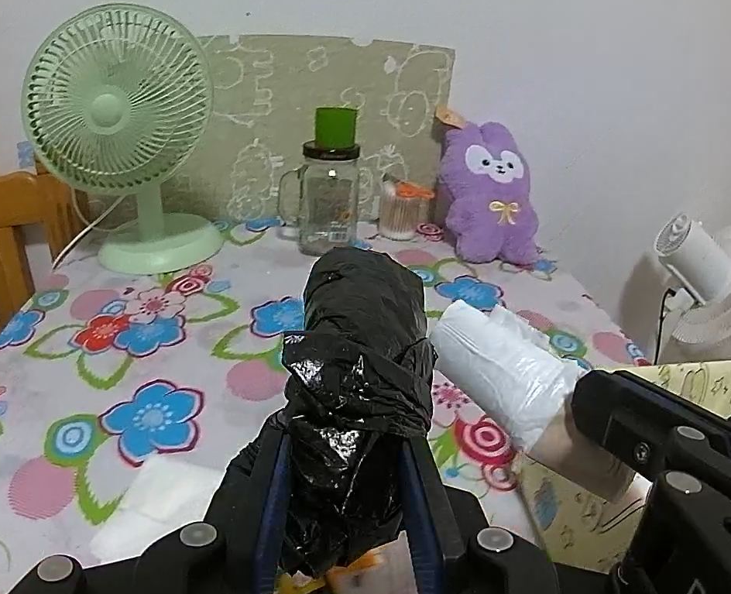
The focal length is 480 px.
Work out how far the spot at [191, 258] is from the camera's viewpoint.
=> 57.7 cm
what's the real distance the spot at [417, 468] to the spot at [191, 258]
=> 53.5 cm
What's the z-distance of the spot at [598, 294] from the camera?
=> 89.3 cm
